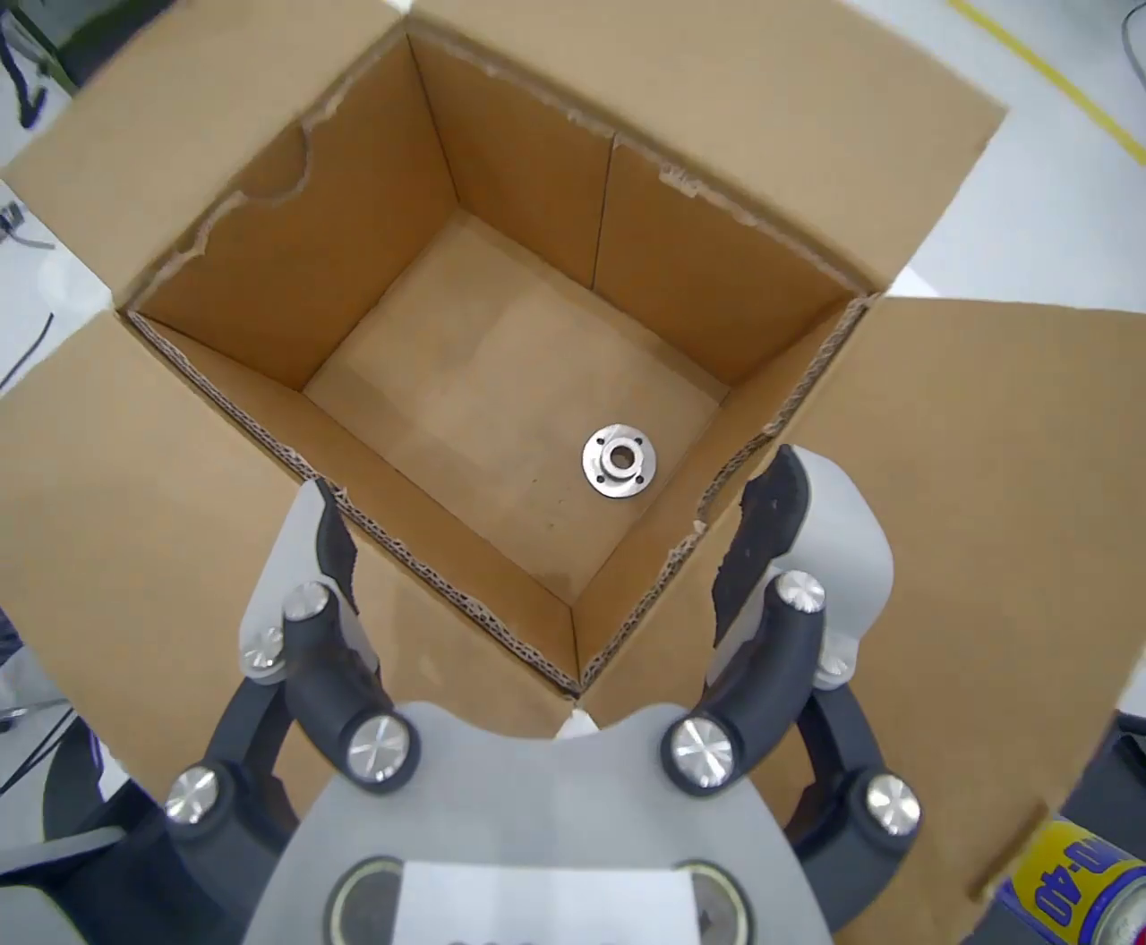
will need to grip the flat metal flange, how wide is it -> approximately 6 cm
Which one is more in the foreground, the flat metal flange or the cardboard box? -> the cardboard box
